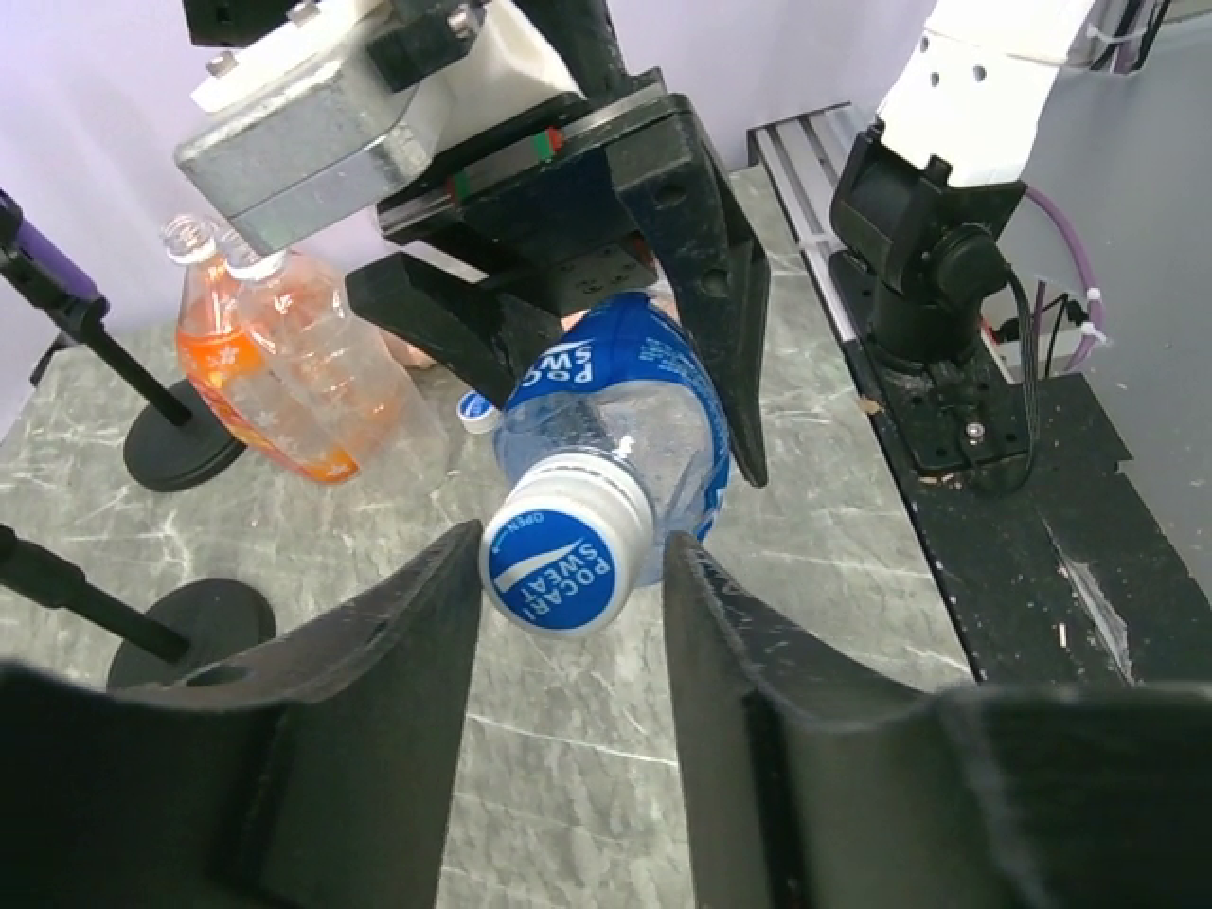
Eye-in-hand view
Question: Dragging both straight at the camera, does the white cap near (x=565, y=548) reach it after the bottle cap near (x=478, y=425)?
Answer: no

Question: A rangefinder aimed at the white cap near (x=565, y=548) accidentally measured the bottle cap near (x=478, y=425) instead. Is the resulting reading for the white cap near (x=565, y=548) too low or too high?
Answer: too high

